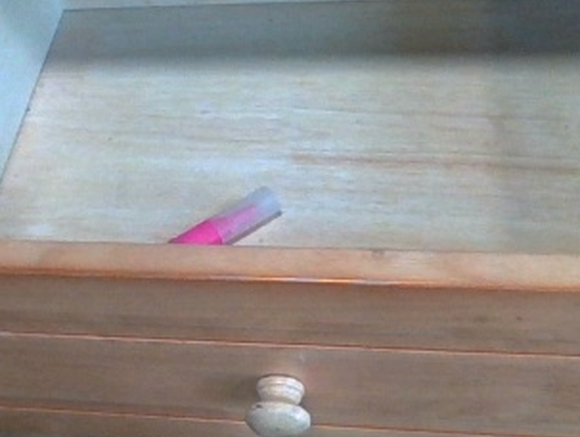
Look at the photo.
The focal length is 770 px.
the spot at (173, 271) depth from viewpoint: 24 cm
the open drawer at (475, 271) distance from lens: 23 cm
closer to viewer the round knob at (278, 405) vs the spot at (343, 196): the round knob at (278, 405)
